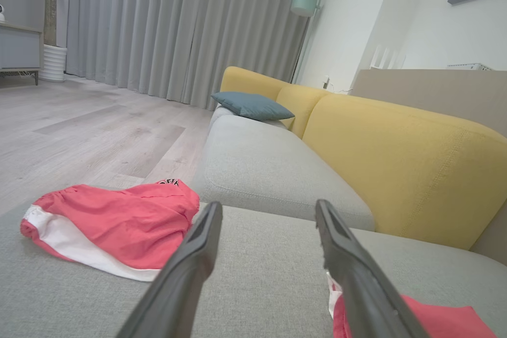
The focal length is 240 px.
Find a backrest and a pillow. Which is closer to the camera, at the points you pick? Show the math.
Backrest: at (427, 165), depth: about 66.6 cm
Pillow: at (250, 106), depth: about 166.6 cm
Compare the depths: 66.6 < 166.6
Closer to the camera: backrest
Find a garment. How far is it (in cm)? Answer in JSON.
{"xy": [115, 230], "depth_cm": 27.1}
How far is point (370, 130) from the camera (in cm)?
95.4
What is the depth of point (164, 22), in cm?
304.5
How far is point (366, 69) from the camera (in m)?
1.696
